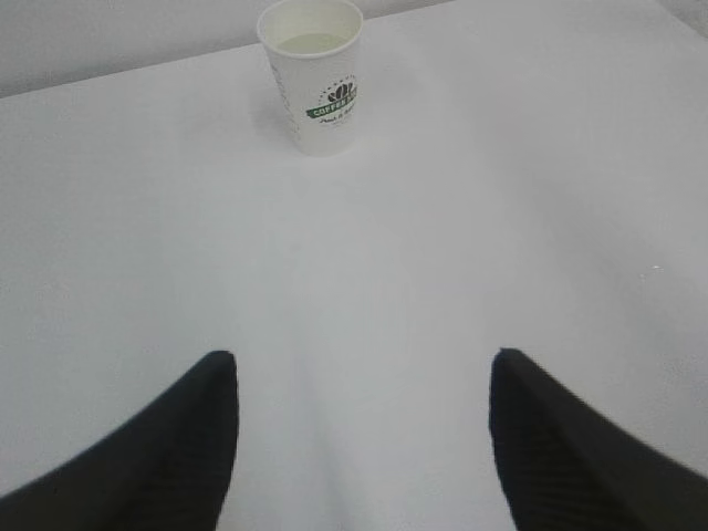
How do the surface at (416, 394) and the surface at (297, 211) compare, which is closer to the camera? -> surface at (416, 394)
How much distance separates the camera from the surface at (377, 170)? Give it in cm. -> 49.4
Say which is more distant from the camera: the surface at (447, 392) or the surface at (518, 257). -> surface at (518, 257)
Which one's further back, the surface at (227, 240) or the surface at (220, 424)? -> surface at (227, 240)
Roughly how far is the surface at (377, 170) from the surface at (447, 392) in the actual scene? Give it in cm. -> 21.6
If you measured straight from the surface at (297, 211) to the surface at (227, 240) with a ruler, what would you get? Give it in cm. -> 6.4
